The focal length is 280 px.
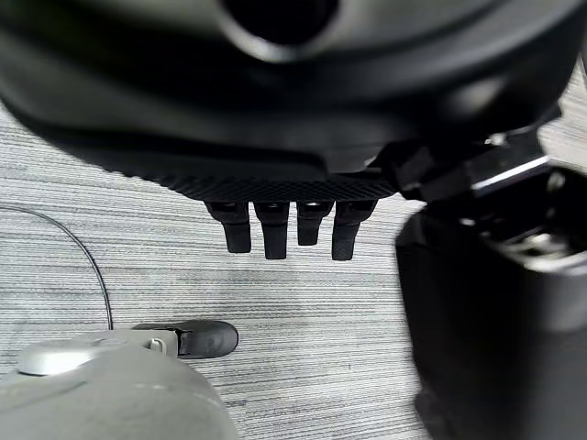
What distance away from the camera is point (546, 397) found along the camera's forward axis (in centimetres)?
8.5

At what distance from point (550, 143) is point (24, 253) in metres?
1.330

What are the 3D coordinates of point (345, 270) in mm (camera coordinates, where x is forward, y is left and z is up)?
(651, -89, -92)

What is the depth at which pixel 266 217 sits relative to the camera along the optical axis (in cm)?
14.4

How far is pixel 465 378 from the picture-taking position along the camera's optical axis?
10.1 centimetres

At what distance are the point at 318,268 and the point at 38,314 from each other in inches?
20.55

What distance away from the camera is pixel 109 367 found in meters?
0.164

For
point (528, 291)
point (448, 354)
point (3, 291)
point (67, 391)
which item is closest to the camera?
point (528, 291)

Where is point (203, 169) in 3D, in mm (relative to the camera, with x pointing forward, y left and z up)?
(69, 26, 15)

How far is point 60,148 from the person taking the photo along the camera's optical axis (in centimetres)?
6.1

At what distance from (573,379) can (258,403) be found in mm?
599

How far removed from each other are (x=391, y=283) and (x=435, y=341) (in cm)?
60.4

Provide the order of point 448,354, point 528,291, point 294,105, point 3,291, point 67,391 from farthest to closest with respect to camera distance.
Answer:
1. point 3,291
2. point 67,391
3. point 448,354
4. point 528,291
5. point 294,105

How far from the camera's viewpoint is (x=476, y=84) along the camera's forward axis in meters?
0.047

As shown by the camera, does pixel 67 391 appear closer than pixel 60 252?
Yes

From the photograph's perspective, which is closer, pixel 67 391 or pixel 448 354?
pixel 448 354

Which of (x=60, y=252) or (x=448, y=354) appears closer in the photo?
(x=448, y=354)

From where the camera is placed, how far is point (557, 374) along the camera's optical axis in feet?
0.268

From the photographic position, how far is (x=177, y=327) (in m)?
0.503

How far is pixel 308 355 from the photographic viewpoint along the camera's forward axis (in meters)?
0.605

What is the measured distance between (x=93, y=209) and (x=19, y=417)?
1.698ft

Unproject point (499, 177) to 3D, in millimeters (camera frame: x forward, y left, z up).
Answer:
(59, -41, 12)

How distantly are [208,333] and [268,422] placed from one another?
9.23 inches
